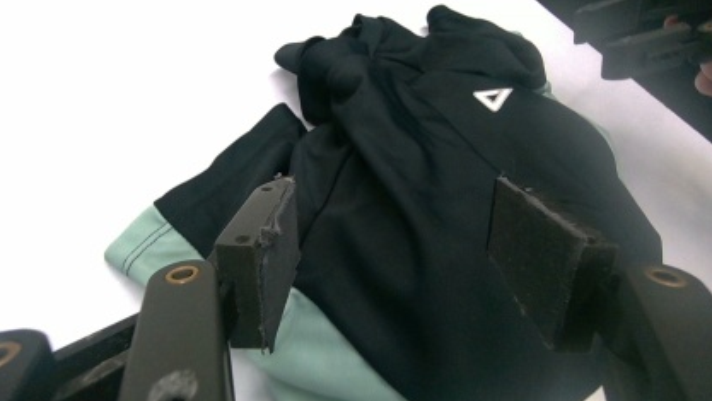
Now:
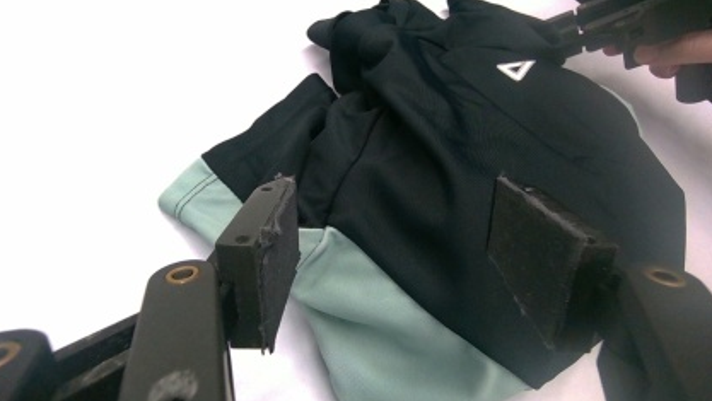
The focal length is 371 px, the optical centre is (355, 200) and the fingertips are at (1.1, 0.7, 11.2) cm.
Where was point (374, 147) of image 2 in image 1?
[342, 194]
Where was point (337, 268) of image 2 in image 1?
[299, 334]
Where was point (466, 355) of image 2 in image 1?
out of view
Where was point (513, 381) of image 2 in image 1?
out of view
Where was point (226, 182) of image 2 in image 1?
[182, 231]
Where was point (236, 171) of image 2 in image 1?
[192, 219]
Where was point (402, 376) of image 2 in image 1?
out of view
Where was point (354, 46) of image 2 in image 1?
[323, 77]
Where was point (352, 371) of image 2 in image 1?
out of view
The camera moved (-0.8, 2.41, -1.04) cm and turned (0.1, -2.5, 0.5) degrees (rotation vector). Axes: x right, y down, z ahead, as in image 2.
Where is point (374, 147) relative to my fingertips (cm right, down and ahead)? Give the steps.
Same point in image 1: (342, 194)
Lens distortion: small
Without the rotation = (342, 194) rotated by (-0.1, 2.5, -0.5) degrees = (358, 195)
Disparity in y = 195 − 147 = 48 px
Pixels from centre = 195 − 200 = -5 px
Depth = (focal length × move down − pixels from centre × move ahead) / disparity = (371 × 2.41 − (-5) × (-1.04)) / 48 = (894.11 − 5.2) / 48 = 888.91 / 48 = 18.5 cm
Right of the camera = (x − centre x) × depth / focal length = (374 − 355) × 18.5 / 371 = 0.9 cm
Down from the camera = (y − centre y) × depth / focal length = (147 − 200) × 18.5 / 371 = -2.6 cm
From the fingertips = (right, down, depth) − fingertips = (0.9, -2.6, 18.5) − (1.1, 0.7, 11.2) = (-0.2, -3.3, 7.3) cm
Is that point where the fingertips would close? no
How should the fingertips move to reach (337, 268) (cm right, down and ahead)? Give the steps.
Same point in image 1: (299, 334)
Lens distortion: small
Without the rotation = (299, 334) rotated by (-0.1, 2.5, -0.5) degrees = (317, 334)
Disparity in y = 334 − 268 = 66 px
Pixels from centre = 334 − 200 = 134 px
Depth = (focal length × move down − pixels from centre × move ahead) / disparity = (371 × 2.41 − 134 × (-1.04)) / 66 = (894.11 − (-139.36)) / 66 = 1033.47 / 66 = 15.7 cm
Right of the camera = (x − centre x) × depth / focal length = (337 − 355) × 15.7 / 371 = -0.8 cm
Down from the camera = (y − centre y) × depth / focal length = (268 − 200) × 15.7 / 371 = 2.9 cm
From the fingertips = (right, down, depth) − fingertips = (-0.8, 2.9, 15.7) − (1.1, 0.7, 11.2) = (-1.9, 2.2, 4.5) cm
Is that point where the fingertips would close? no
